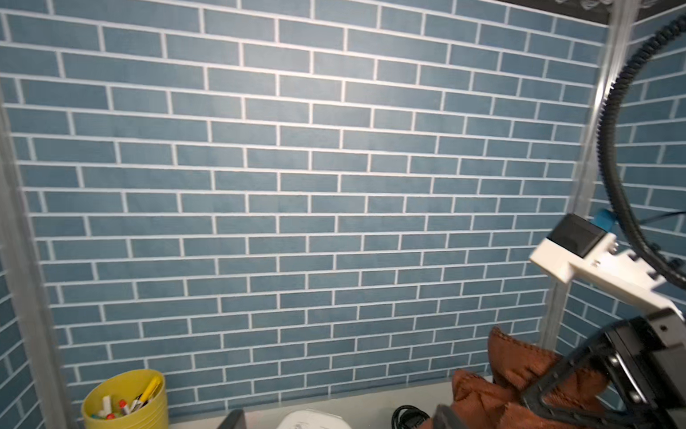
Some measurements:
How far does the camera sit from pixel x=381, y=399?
Around 68.3 cm.
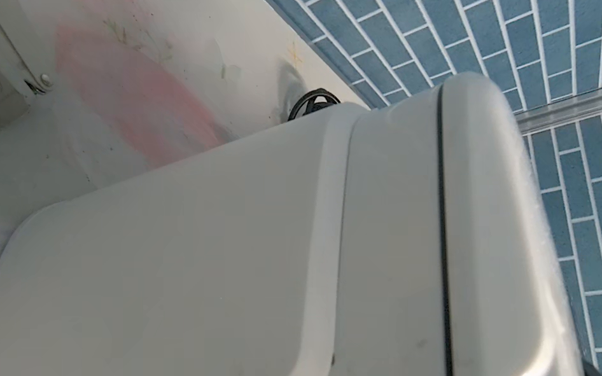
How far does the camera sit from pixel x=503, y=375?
Around 7.9 cm.
